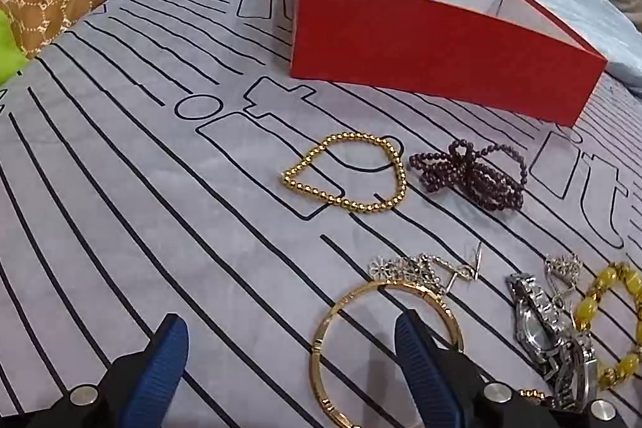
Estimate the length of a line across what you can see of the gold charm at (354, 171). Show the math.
Actual span ≈ 5.1 cm
Endpoints: (302, 159), (405, 183)
Apparent span = √((405 - 302)² + (183 - 159)²) = 106 px
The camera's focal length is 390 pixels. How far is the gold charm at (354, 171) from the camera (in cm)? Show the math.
Distance = focal length × actual span / apparent span = 390 × 5.1 / 106 = 18.8 cm
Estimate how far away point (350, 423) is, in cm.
11.0
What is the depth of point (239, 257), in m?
0.15
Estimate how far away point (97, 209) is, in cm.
15.1
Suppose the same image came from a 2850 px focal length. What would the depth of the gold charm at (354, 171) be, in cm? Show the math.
Distance = focal length × actual span / apparent span = 2850 × 5.1 / 106 = 137.1 cm
